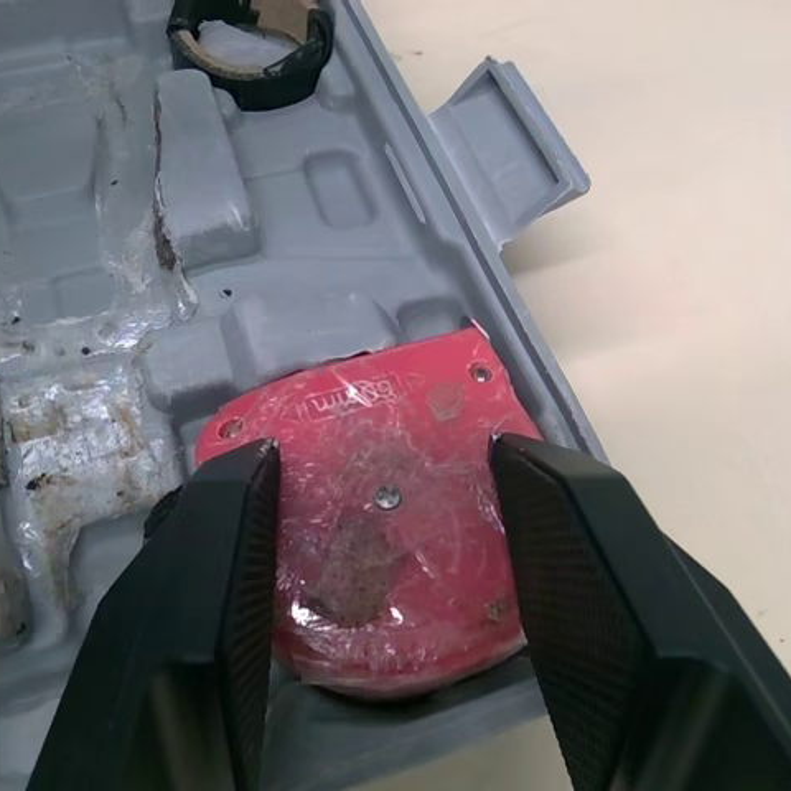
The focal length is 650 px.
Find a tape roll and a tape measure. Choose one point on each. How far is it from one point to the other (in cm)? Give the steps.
Tape roll: pixel (266, 86), depth ≈ 16.3 cm
Tape measure: pixel (361, 447), depth ≈ 10.3 cm
Difference across the image ≈ 8.9 cm
Depth difference = 16.3 − 10.3 = 6.0 cm
Distance = √(difference across the image² + depth difference²) = √(8.9² + 6.0²) = 10.7 cm
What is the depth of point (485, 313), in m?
0.134
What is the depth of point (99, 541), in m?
0.119
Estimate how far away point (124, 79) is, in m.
0.176
